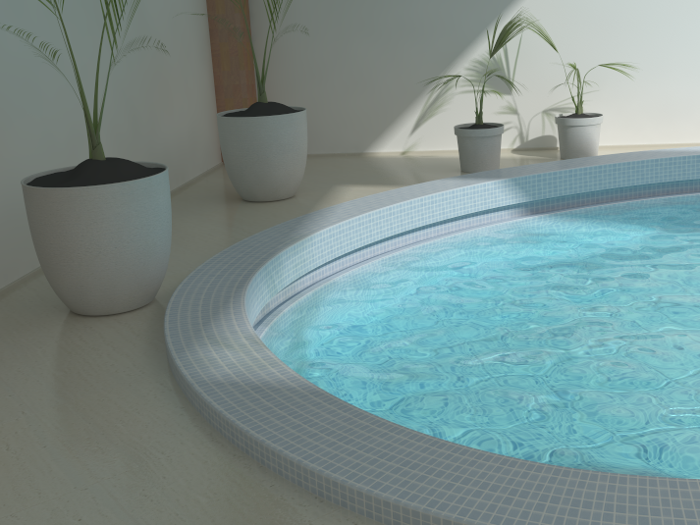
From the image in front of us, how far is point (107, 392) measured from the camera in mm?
3336

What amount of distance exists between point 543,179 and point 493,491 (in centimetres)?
448

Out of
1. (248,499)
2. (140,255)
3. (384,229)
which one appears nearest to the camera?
(248,499)

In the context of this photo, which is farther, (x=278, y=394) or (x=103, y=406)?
(x=103, y=406)

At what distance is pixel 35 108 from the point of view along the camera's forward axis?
195 inches

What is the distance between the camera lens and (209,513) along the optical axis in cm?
248

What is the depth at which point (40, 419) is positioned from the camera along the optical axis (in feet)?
10.3

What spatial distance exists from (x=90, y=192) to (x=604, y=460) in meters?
2.41

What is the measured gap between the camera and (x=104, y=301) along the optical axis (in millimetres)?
4102

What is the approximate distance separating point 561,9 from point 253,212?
348 centimetres

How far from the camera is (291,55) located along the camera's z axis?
8074 millimetres

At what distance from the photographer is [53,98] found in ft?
16.9

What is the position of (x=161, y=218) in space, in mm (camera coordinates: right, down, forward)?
(-879, -209, 4132)

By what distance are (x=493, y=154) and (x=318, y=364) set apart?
11.3 ft

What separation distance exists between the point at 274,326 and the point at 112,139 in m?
2.08

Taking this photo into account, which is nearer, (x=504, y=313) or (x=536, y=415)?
(x=536, y=415)

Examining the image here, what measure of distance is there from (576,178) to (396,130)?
2080 mm

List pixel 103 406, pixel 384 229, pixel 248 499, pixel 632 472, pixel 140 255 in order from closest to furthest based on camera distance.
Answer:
pixel 248 499 < pixel 632 472 < pixel 103 406 < pixel 140 255 < pixel 384 229

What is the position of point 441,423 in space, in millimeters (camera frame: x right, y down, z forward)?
(361, 633, 3451)

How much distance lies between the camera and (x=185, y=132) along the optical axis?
7219 mm

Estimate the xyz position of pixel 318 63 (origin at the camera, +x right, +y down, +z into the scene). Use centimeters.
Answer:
(-29, -185, 805)

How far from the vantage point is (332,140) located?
27.1 ft

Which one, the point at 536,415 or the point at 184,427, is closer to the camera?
the point at 184,427
